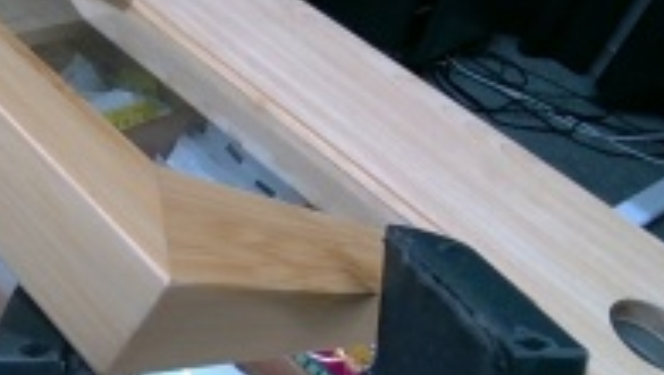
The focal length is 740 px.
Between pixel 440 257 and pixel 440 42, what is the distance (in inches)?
77.05

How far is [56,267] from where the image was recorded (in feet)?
0.240

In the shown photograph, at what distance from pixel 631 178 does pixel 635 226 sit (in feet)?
5.292

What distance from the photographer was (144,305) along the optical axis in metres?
0.069

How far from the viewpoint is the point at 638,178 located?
202.7 cm

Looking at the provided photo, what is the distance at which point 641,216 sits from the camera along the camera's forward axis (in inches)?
71.79

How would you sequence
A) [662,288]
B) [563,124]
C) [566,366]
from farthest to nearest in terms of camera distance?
[563,124]
[662,288]
[566,366]

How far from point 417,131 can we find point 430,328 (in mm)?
425

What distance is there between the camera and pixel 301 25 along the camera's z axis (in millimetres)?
571

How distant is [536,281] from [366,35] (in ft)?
4.877

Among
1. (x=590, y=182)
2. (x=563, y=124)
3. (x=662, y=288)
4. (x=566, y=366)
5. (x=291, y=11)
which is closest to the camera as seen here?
(x=566, y=366)

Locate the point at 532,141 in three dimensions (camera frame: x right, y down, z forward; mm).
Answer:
(489, -111, 2006)

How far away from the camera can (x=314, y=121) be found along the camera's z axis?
18.78 inches

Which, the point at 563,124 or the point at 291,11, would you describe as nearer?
the point at 291,11

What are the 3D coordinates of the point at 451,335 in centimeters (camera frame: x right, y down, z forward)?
(1.2, 1.6, 8.2)

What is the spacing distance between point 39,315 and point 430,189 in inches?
15.60

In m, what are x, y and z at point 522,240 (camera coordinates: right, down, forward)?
(0.106, 0.031, 0.451)

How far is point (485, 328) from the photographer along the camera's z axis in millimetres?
77

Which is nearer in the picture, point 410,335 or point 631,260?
point 410,335

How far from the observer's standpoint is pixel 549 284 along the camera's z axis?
0.428m

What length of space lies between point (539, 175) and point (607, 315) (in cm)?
11.7

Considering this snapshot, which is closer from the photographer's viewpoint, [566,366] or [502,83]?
[566,366]

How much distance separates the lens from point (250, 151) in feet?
1.014
